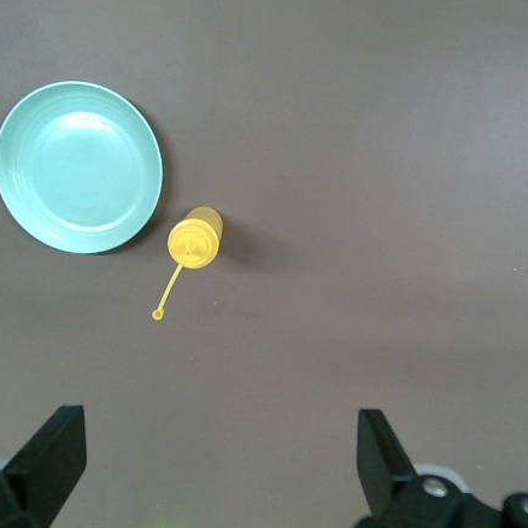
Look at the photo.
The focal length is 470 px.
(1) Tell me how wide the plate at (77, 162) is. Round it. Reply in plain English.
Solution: 0.20 metres wide.
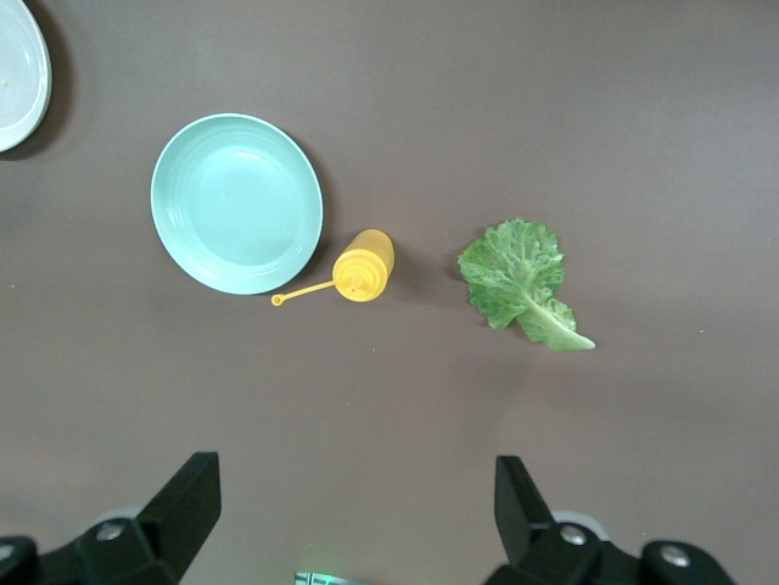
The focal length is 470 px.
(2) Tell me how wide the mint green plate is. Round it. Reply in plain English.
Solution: 0.20 metres wide.
